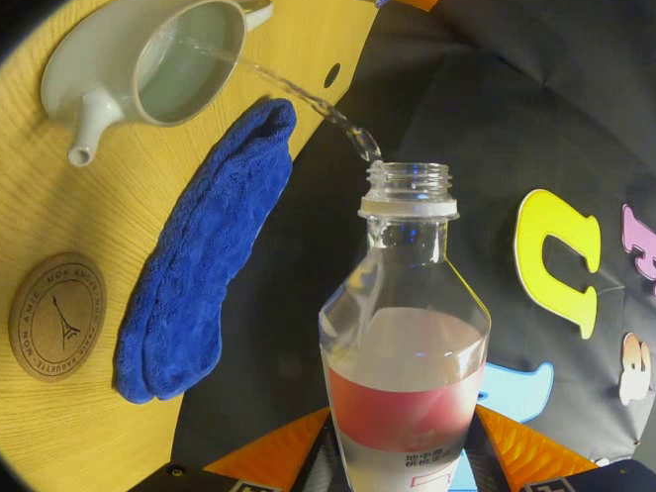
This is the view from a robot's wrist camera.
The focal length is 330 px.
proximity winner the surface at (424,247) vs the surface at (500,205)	surface at (424,247)
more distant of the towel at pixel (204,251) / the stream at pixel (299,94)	stream
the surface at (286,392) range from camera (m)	0.41
